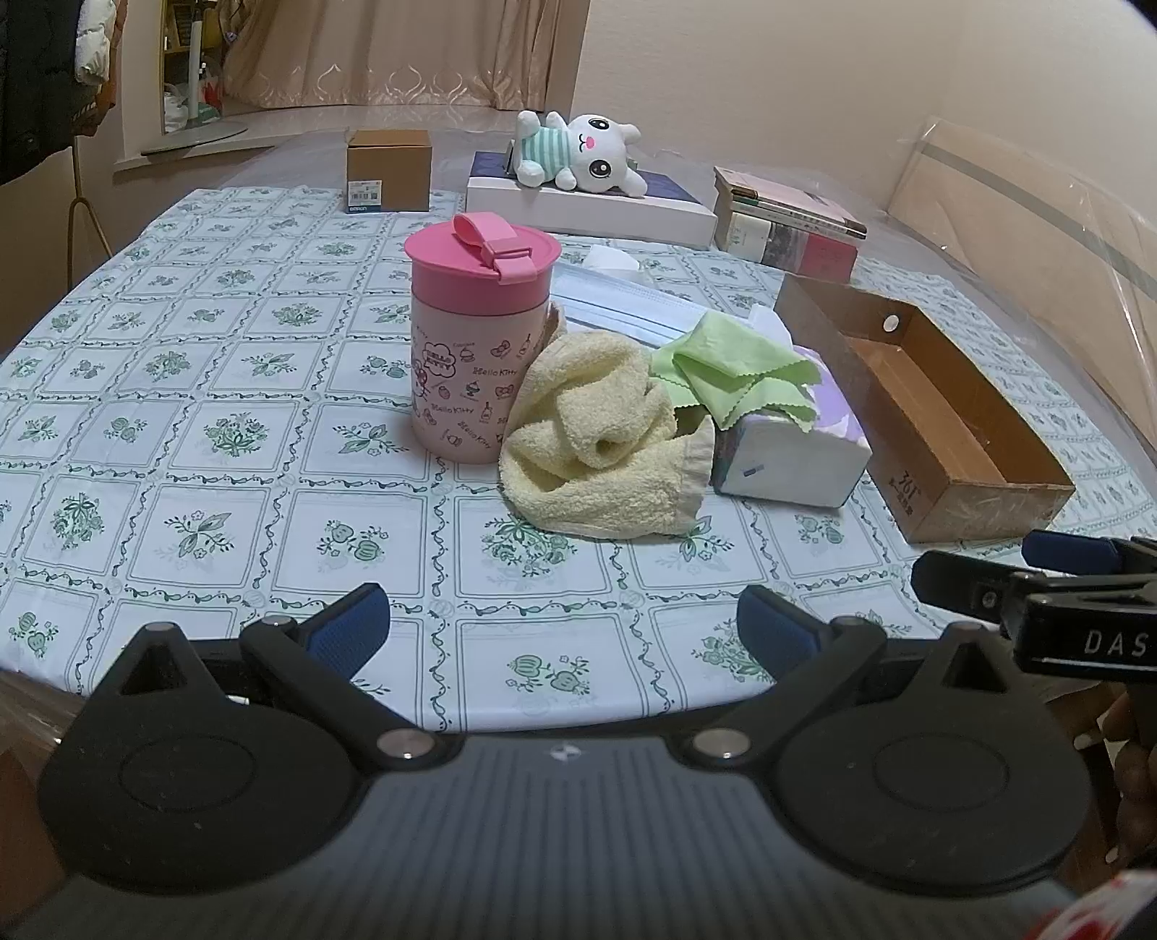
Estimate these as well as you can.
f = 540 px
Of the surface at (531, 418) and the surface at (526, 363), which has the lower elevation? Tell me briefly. The one that's lower is the surface at (531, 418).
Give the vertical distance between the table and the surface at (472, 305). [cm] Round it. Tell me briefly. Relative to the table, the height of the surface at (472, 305) is 11 centimeters.
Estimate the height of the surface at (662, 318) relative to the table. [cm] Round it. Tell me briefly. The surface at (662, 318) is 6 centimeters above the table.
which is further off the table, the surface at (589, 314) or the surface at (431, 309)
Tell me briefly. Of the surface at (589, 314) and the surface at (431, 309), the surface at (431, 309) is higher.
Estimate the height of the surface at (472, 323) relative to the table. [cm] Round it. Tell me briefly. Relative to the table, the height of the surface at (472, 323) is 10 centimeters.
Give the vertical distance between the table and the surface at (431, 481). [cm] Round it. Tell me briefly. Measured up from the table, the surface at (431, 481) is at 0 centimeters.
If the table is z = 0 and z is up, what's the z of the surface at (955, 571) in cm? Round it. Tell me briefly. The surface at (955, 571) is 14 centimeters above the table.
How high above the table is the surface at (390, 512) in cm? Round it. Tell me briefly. Measured up from the table, the surface at (390, 512) is at 0 centimeters.
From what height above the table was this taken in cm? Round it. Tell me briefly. The camera is 24 centimeters above the table.
